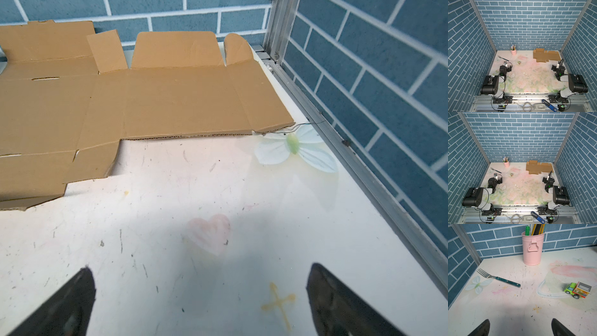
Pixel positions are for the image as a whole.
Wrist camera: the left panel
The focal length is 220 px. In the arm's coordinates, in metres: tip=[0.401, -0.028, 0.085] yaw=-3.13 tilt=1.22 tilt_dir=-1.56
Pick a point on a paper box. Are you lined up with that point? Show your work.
Paper box: at (84, 112)
Spot straight below the gripper: (196, 311)
Error right in the image ≈ -0.145 m
Error up in the image ≈ 0.205 m
Image right, in the arm's axes = (cos(yaw), sin(yaw)) = (cos(-3.13), sin(-3.13)) = (-1.000, -0.012)
Image up, in the arm's axes = (-sin(yaw), cos(yaw)) = (0.012, -1.000)
Move = error right × image right + error up × image up = -0.145 × (-1.000, -0.012) + 0.205 × (0.012, -1.000) = (0.147, -0.203) m
Goal = tip + move = (0.401, -0.028) + (0.147, -0.203) = (0.548, -0.231) m
Length of the move = √(0.147² + (-0.203)²) = 0.251 m
Lined up (within 0.02 m)? 0.251 ≥ 0.02, so no
